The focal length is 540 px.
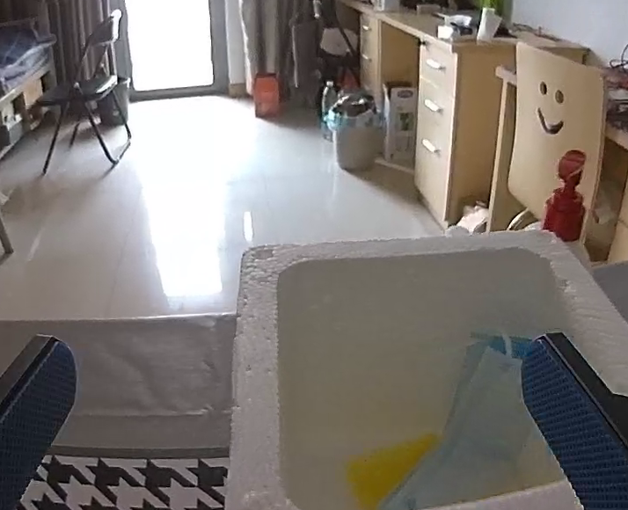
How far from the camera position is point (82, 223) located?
2.153 m

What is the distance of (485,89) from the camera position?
1709mm

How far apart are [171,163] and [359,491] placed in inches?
101.07

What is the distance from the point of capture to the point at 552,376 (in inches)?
3.91

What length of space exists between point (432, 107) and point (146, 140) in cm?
174.5

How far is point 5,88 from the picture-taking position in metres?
2.458

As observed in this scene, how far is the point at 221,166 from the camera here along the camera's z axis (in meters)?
2.658

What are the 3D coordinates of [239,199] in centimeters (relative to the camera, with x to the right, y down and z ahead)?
(-32.7, -24.3, 236.6)

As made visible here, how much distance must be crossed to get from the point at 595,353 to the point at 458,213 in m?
1.830

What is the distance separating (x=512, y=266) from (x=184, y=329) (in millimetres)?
298

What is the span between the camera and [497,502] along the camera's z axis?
150 millimetres

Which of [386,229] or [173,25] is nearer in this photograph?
[386,229]

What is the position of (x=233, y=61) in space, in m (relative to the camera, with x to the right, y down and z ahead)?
(-0.568, -1.353, 3.624)

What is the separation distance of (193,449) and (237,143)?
268.9 centimetres

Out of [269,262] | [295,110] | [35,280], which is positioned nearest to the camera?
[269,262]

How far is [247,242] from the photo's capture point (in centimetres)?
206.1

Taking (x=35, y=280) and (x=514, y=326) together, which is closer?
(x=514, y=326)

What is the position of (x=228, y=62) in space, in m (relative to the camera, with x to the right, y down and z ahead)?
(-0.608, -1.351, 3.634)

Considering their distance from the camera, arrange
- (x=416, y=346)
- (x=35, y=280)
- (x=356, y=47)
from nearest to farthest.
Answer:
1. (x=416, y=346)
2. (x=35, y=280)
3. (x=356, y=47)

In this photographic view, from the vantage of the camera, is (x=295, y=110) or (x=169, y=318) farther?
(x=295, y=110)

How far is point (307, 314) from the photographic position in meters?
0.277

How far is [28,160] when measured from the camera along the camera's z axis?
2726 mm

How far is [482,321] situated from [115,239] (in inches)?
77.58
